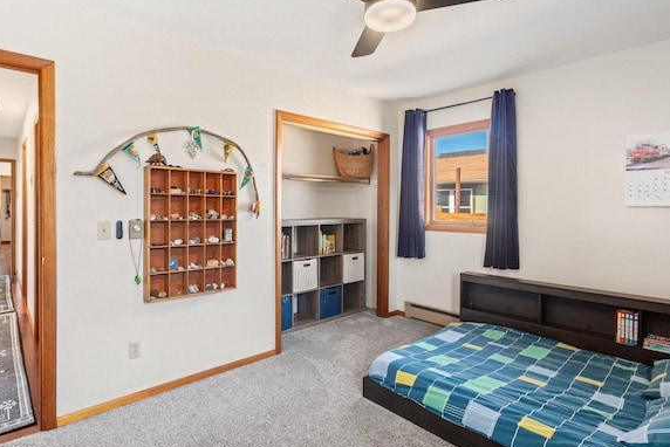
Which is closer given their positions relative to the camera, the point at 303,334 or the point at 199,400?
the point at 199,400

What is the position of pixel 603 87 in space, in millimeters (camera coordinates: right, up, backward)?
(2163, 1098, -3025)

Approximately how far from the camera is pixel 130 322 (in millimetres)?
2516

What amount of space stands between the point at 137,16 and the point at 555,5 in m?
2.61

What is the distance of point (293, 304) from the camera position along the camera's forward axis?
159 inches

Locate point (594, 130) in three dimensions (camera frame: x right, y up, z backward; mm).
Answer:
(2128, 764, -3082)

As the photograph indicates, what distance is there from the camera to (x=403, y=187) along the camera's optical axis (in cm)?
431

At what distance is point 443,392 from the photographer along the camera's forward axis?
2.15m

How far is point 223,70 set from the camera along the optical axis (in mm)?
2943

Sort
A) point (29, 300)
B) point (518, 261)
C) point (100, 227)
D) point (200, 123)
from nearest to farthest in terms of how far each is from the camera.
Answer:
point (100, 227) → point (200, 123) → point (518, 261) → point (29, 300)

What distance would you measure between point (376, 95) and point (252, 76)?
1513 mm

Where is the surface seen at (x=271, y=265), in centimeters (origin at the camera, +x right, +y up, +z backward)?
(-57, -37, -331)

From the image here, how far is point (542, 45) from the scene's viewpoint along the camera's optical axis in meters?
2.83

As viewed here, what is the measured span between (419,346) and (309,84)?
2.53m

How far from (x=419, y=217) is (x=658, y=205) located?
2015 mm

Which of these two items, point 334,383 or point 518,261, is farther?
point 518,261

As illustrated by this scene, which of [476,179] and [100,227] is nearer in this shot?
[100,227]

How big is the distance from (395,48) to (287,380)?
2.68 m

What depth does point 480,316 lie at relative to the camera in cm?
348

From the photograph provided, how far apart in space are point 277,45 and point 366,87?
1230 millimetres

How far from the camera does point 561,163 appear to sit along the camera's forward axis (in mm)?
3271

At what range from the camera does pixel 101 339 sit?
7.88 feet

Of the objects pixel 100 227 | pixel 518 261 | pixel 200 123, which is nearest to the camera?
pixel 100 227
